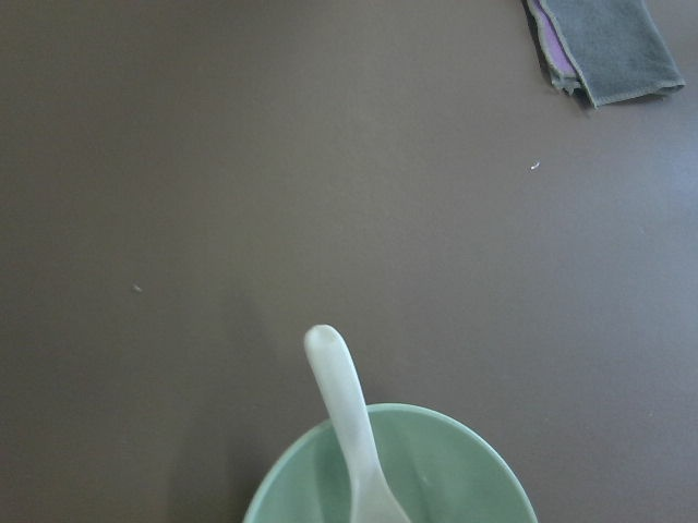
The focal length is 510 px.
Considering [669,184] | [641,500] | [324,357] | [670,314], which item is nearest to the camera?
[324,357]

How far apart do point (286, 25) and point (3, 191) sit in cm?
20.3

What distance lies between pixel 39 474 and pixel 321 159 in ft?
0.720

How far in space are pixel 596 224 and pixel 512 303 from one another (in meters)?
0.100

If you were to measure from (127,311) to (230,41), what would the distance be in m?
0.187

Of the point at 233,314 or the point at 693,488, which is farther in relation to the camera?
the point at 693,488

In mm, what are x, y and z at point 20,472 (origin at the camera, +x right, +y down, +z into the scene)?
(-144, 91, 221)

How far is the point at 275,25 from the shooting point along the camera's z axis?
343 mm

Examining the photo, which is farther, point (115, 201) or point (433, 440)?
point (115, 201)

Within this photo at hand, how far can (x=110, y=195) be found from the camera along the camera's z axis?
273 mm

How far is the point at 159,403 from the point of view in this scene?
245 mm

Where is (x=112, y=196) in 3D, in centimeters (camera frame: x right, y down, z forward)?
(-12.7, -3.7, 27.3)

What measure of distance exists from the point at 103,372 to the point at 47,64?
0.180m

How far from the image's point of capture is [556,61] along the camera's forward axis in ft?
1.297

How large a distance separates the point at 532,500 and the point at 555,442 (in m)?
0.036

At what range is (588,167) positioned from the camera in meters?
0.378

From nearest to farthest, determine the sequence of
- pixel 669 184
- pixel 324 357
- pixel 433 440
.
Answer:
pixel 433 440 < pixel 324 357 < pixel 669 184

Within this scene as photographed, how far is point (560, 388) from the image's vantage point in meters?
0.307

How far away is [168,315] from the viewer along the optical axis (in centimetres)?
26.0

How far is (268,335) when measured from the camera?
271mm

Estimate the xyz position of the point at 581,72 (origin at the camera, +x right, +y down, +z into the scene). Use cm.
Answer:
(18.1, -15.0, 39.5)

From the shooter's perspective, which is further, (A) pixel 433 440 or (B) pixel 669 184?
(B) pixel 669 184

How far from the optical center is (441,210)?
32.8 centimetres
